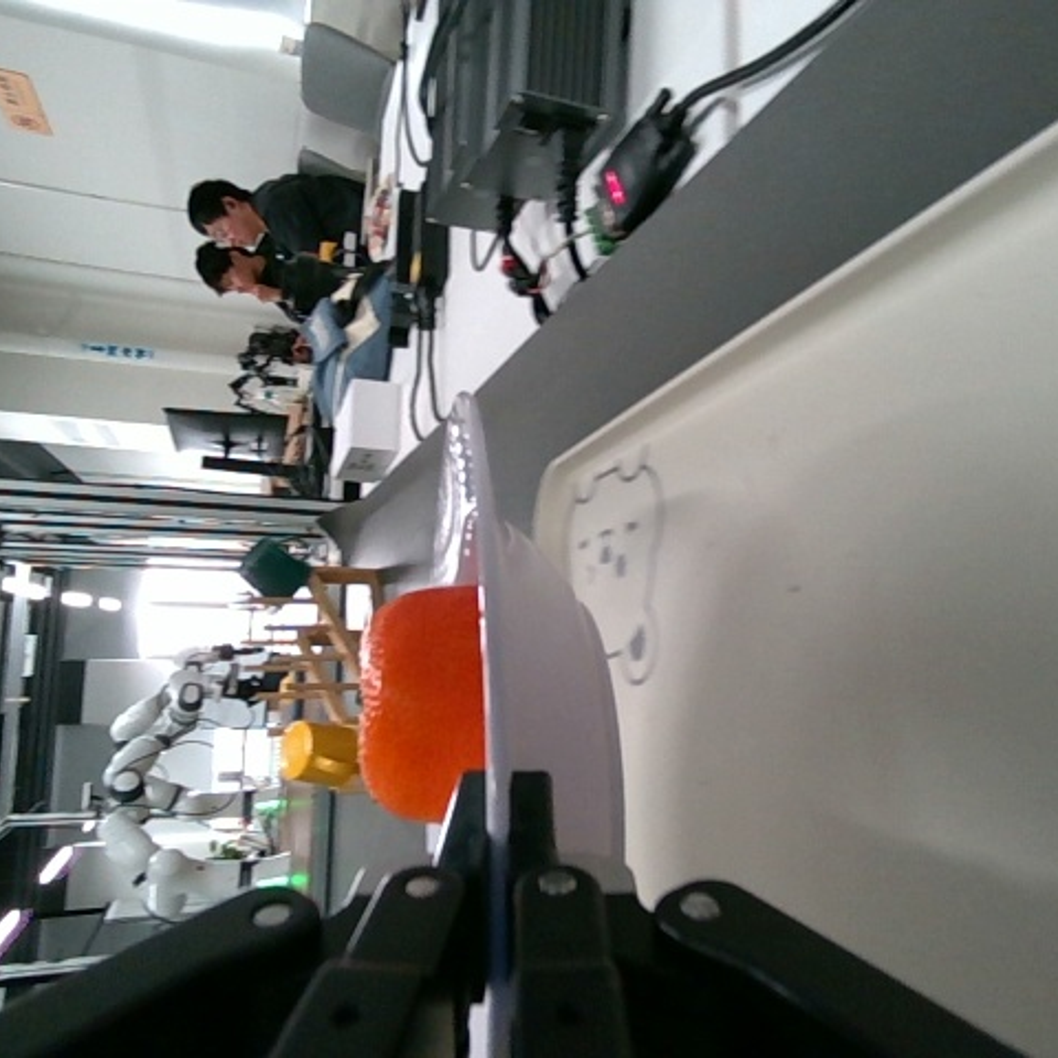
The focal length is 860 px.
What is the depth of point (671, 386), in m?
0.32
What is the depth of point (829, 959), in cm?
10.0
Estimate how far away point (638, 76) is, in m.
0.42
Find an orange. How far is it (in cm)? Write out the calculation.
Position in the image: (419, 655)
Endpoints: (422, 589), (422, 821)
Apparent size = 821 - 589 = 232 px
Actual size ≈ 5.8 cm
Distance = focal length × actual size / apparent size = 860 × 5.8 / 232 = 21.5 cm
